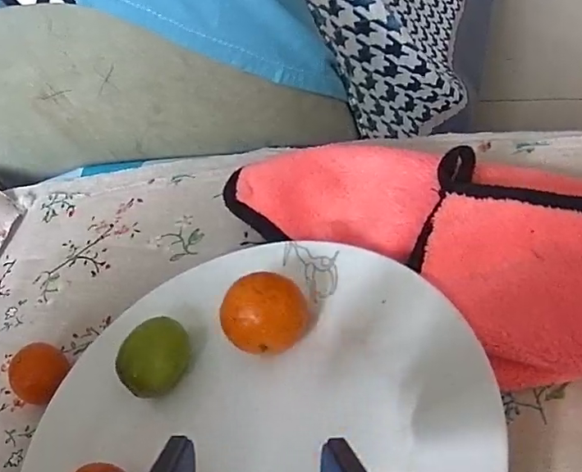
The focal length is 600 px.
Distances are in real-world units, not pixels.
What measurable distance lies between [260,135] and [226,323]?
15.7cm

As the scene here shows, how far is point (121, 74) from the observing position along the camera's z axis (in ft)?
1.153

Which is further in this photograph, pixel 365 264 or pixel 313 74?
pixel 313 74

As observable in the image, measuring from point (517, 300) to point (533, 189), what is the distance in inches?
1.59

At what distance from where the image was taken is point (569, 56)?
819 millimetres

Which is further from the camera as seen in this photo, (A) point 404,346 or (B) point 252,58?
(B) point 252,58

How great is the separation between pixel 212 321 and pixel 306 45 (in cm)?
16.3

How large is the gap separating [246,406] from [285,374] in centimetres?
1.9

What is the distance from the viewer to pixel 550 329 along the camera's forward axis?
0.611ft

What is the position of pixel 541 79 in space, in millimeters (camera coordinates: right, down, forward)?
(358, -230, 808)

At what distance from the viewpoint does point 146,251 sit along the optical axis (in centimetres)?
34.0

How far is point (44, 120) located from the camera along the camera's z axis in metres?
0.405

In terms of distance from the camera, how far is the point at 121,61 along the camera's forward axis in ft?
1.124

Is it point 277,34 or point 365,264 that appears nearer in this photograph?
point 365,264

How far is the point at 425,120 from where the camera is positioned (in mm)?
499

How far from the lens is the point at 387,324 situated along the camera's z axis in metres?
0.219

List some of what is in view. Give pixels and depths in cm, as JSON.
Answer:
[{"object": "white plate", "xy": [392, 381], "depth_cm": 20.6}]

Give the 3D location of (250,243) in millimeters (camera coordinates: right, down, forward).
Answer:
(-20, 4, 301)
